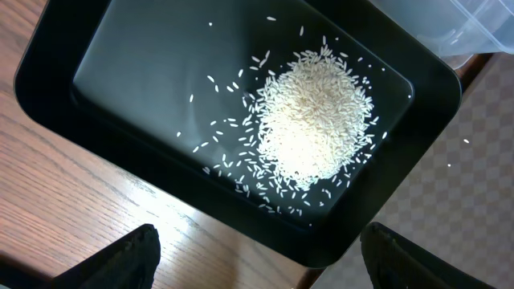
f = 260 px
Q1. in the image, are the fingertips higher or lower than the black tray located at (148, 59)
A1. lower

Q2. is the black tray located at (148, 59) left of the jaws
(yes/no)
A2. yes

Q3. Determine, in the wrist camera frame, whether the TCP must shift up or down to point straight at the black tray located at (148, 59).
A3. up

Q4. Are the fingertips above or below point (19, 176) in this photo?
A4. below

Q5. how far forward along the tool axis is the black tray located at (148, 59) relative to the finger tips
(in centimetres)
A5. 14.2

